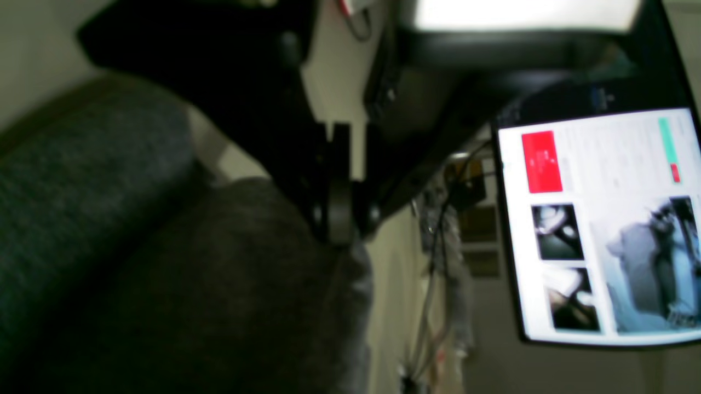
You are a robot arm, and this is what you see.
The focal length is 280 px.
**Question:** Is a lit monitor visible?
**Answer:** yep

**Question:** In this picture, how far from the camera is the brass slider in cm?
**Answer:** no brass slider in view

